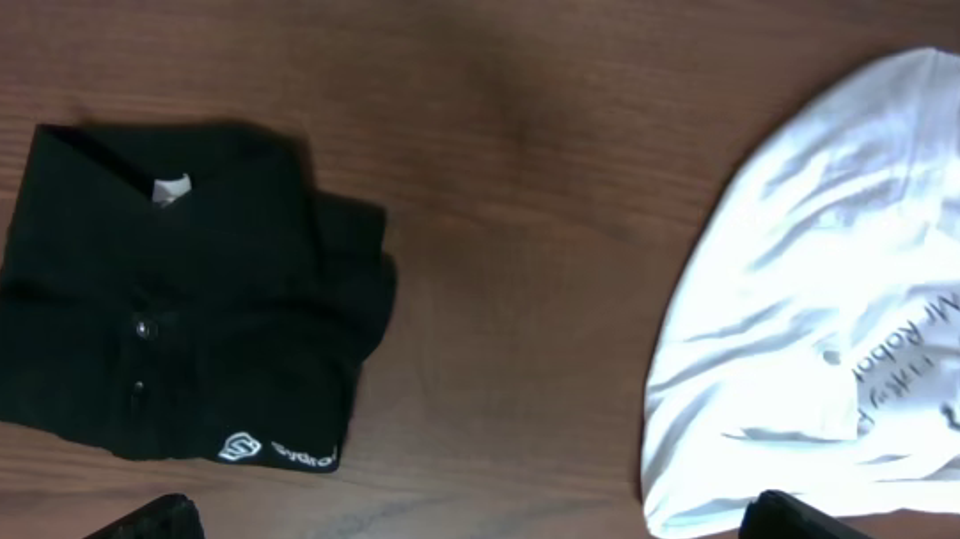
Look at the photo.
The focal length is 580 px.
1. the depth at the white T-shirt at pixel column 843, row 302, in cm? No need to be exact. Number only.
42
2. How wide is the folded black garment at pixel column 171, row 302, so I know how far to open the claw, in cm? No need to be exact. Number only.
23
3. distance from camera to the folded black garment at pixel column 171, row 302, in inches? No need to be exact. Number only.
13
